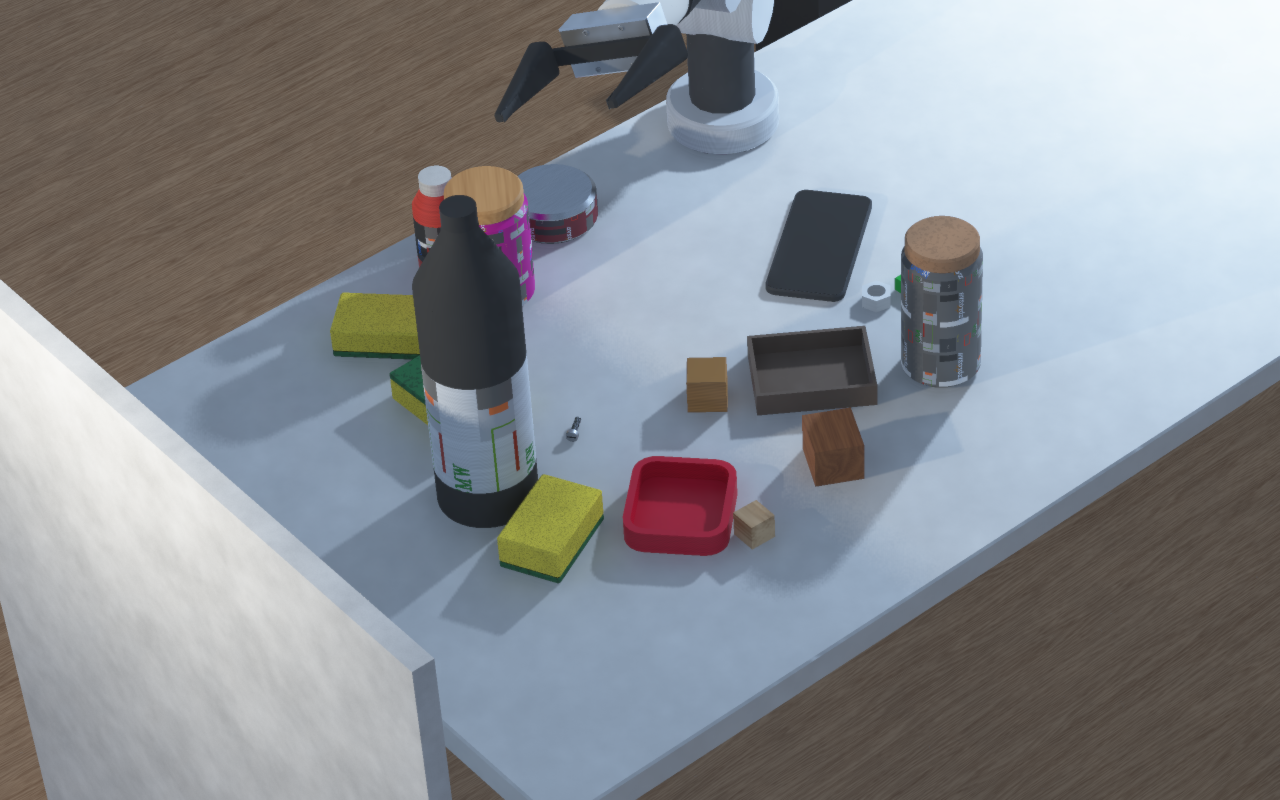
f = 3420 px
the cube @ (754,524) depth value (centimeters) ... 285
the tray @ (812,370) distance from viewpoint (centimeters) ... 303
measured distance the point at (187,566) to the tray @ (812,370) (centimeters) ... 64
